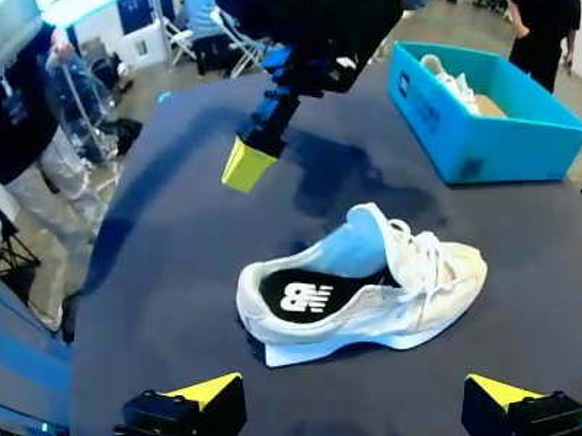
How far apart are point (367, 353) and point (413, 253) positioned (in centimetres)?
12.9

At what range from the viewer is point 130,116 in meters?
2.82

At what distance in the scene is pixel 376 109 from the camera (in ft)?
2.13

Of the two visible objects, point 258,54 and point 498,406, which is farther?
point 258,54

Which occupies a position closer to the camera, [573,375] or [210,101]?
[573,375]

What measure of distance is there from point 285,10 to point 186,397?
194mm

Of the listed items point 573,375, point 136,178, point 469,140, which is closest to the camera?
point 573,375

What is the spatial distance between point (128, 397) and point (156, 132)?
0.62 m

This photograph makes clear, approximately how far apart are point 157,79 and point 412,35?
133.75 inches

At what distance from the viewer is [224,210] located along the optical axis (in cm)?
49.1

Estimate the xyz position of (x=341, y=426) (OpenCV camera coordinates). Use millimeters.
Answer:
(44, 215, 262)

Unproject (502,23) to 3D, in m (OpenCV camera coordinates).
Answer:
(3.956, -4.366, 4.310)

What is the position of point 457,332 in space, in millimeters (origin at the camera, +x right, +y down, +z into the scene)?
(196, 134, 307)

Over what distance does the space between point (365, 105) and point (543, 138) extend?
1.304 feet

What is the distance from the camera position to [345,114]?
64.7cm

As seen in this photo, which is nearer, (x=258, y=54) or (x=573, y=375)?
(x=573, y=375)

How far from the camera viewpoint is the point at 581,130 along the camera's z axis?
35.5 centimetres

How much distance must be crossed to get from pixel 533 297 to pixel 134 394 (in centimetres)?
55.7

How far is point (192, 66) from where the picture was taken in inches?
138.57

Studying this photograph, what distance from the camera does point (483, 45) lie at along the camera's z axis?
344.5cm

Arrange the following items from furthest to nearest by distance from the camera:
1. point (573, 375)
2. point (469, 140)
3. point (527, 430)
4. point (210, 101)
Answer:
point (210, 101) > point (469, 140) > point (573, 375) > point (527, 430)

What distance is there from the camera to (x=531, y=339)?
0.907 feet

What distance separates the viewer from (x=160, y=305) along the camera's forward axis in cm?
39.2
